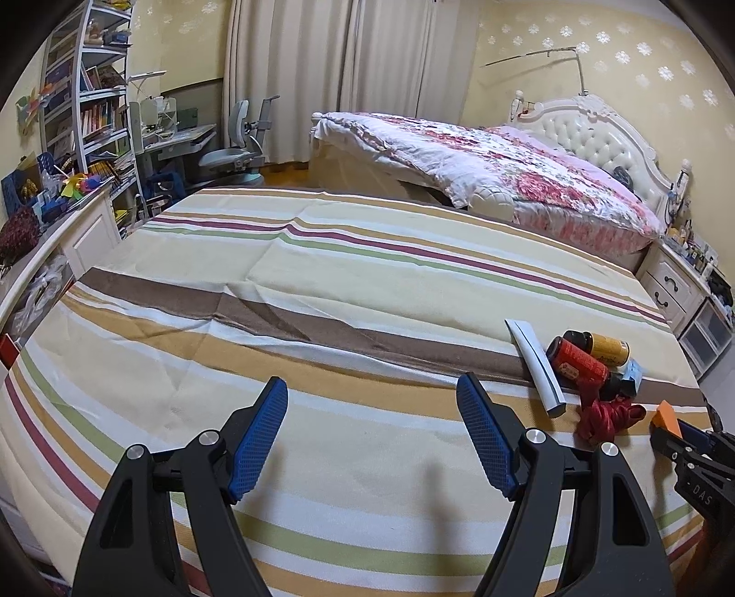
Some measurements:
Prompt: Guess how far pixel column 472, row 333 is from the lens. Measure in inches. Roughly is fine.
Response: approximately 8 inches

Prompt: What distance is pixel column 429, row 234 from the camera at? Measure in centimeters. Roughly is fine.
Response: approximately 31 centimeters

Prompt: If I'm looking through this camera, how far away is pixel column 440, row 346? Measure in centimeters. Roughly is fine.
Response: approximately 19 centimeters

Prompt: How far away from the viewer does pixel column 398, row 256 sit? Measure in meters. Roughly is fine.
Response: approximately 0.27 meters

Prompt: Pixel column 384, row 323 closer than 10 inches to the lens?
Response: yes

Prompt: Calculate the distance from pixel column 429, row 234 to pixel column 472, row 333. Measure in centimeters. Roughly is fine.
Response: approximately 15 centimeters

